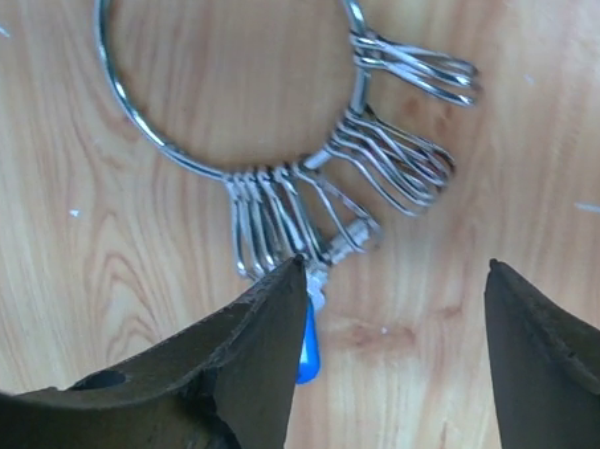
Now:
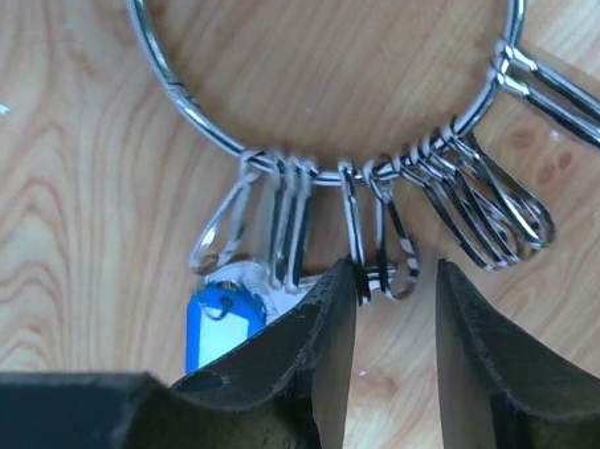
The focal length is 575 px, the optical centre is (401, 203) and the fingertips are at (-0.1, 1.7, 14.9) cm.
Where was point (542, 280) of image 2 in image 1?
[478, 208]
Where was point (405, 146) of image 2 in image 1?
[329, 137]
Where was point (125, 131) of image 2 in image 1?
[153, 201]
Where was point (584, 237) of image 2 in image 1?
[492, 164]
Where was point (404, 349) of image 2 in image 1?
[405, 299]
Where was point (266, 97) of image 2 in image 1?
[231, 139]
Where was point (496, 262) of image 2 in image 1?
[418, 205]
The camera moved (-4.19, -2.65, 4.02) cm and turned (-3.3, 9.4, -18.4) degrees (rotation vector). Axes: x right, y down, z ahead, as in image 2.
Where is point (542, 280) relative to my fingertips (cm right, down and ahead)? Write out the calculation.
Same point in image 1: (478, 208)
Lens distortion: small
Without the rotation = (478, 208) rotated by (3.3, -9.4, 18.4) degrees = (385, 184)
Shift in x = 385 − 542 = -157 px
Pixels from centre = 385 − 401 = -16 px
Depth = (focal length × move right − pixels from centre × move ahead) / shift = (575 × (-4.19) − (-16) × 4.02) / (-157) = (-2409.25 − (-64.32)) / (-157) = -2344.93 / (-157) = 14.9 cm
Right of the camera = (x − centre x) × depth / focal length = (542 − 401) × 14.9 / 575 = 3.7 cm
Down from the camera = (y − centre y) × depth / focal length = (280 − 203) × 14.9 / 575 = 2.0 cm
Offset = (right, down, depth) − fingertips = (3.7, 2.0, 14.9) − (-0.1, 1.7, 14.9) = (3.8, 0.3, 0.0) cm
Between the fingers? maybe
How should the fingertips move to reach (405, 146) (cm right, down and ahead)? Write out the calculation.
Same point in image 1: (329, 137)
Lens distortion: small
Without the rotation = (329, 137) rotated by (3.3, -9.4, 18.4) degrees = (262, 65)
Shift in x = 262 − 405 = -143 px
Pixels from centre = 262 − 401 = -139 px
Depth = (focal length × move right − pixels from centre × move ahead) / shift = (575 × (-4.19) − (-139) × 4.02) / (-143) = (-2409.25 − (-558.78)) / (-143) = -1850.47 / (-143) = 12.9 cm
Right of the camera = (x − centre x) × depth / focal length = (405 − 401) × 12.9 / 575 = 0.1 cm
Down from the camera = (y − centre y) × depth / focal length = (146 − 203) × 12.9 / 575 = -1.3 cm
Offset = (right, down, depth) − fingertips = (0.1, -1.3, 12.9) − (-0.1, 1.7, 14.9) = (0.2, -3.0, -2.0) cm
Between the fingers? no
